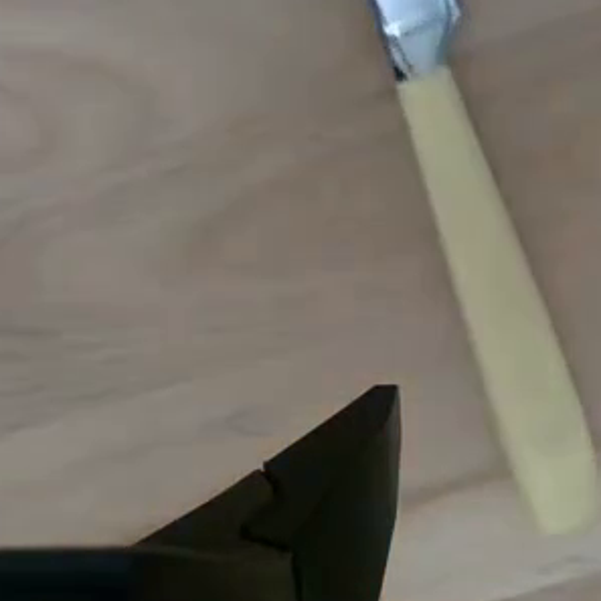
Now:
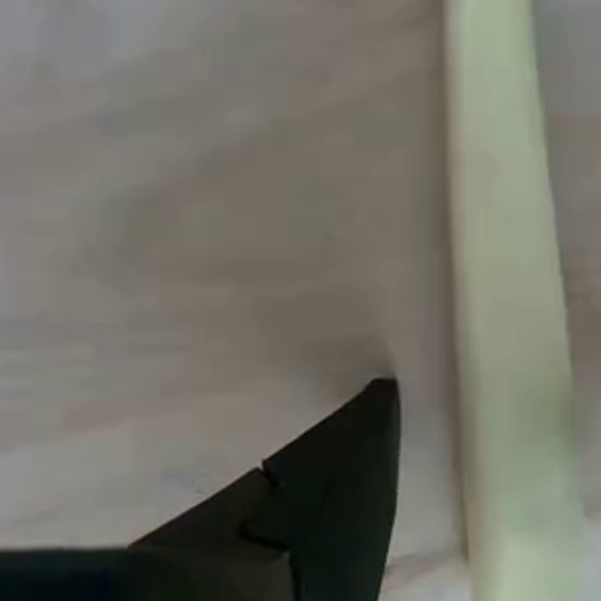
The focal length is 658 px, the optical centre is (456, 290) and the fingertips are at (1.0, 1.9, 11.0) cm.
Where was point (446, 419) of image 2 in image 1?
[469, 366]
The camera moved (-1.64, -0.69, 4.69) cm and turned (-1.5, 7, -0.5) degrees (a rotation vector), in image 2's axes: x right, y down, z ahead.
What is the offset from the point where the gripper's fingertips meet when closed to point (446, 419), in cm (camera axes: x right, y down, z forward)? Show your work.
Match in image 1: (469, 366)
Lens distortion: small
Corrected for the turn = (469, 366) rotated by (1.5, -7, 0.5) degrees = (388, 349)
Parallax in y = 349 - 419 = -70 px
Pixels from centre = 349 - 290 = 59 px
Depth = (focal length * move down - pixels from centre * move ahead) / parallax = (658 * (-0.69) - 59 * 4.69) / (-70) = (-454.02 - 276.71) / (-70) = -730.73 / (-70) = 10.4 cm
Right of the camera = (x - centre x) * depth / focal length = (446 - 456) * 10.4 / 658 = -0.2 cm
Down from the camera = (y - centre y) * depth / focal length = (419 - 290) * 10.4 / 658 = 2.0 cm
From the fingertips = (right, down, depth) - fingertips = (-0.2, 2.0, 10.4) - (1.0, 1.9, 11.0) = (-1.2, 0.1, -0.6) cm
If I closed now, would that point be between the fingertips? yes
